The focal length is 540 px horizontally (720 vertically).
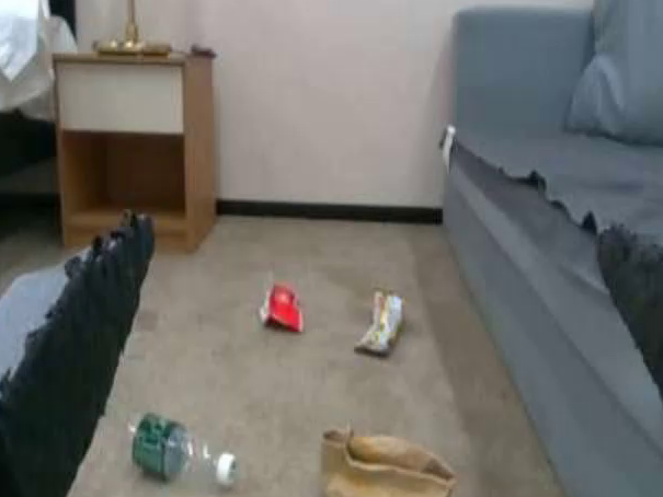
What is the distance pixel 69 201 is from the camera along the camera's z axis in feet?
5.341

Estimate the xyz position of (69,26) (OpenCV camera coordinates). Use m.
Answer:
(-0.925, -0.588, 1.857)

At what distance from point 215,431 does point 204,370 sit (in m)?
0.185

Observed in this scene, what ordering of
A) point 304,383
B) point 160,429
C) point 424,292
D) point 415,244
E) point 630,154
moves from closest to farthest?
point 160,429 → point 304,383 → point 630,154 → point 424,292 → point 415,244

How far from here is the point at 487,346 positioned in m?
1.197

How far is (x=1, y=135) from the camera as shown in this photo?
1452 millimetres

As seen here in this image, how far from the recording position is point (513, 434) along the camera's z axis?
92.9 centimetres

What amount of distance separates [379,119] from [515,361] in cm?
105.5

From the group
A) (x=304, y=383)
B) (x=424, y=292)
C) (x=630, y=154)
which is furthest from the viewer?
(x=424, y=292)

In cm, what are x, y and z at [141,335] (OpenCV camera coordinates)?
(-42.3, 14.6, 118.5)

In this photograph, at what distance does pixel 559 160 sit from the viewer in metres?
1.106

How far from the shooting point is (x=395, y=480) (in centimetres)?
73.9

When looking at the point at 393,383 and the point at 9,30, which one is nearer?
the point at 393,383

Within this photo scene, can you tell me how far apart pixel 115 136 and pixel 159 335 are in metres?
0.890

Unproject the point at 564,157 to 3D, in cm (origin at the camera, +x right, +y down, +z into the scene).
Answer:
(50.0, -14.7, 113.8)

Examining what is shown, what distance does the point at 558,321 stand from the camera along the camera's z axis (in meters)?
0.778

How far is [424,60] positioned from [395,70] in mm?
107

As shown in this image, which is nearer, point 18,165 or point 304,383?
point 304,383

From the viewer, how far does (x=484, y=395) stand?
1.026 m

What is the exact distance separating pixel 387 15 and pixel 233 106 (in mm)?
601

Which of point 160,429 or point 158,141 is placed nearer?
point 160,429

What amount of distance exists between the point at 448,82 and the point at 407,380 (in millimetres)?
1079

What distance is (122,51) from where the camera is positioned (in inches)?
60.98
